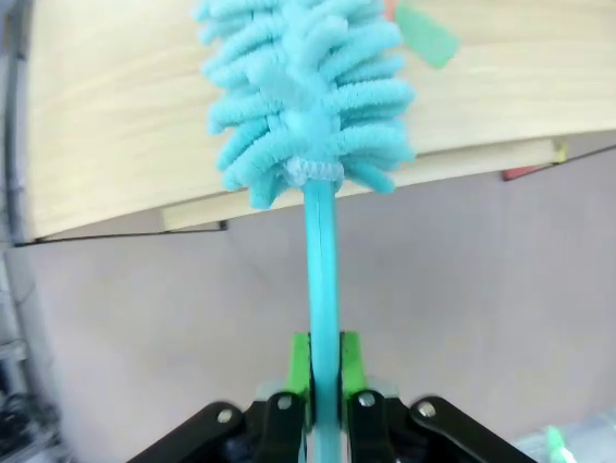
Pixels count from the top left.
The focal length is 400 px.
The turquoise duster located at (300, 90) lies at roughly 5 inches from the camera.
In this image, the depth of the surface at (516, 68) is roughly 9 inches.
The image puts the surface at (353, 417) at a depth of 4 inches.
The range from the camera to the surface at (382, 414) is 4 inches.
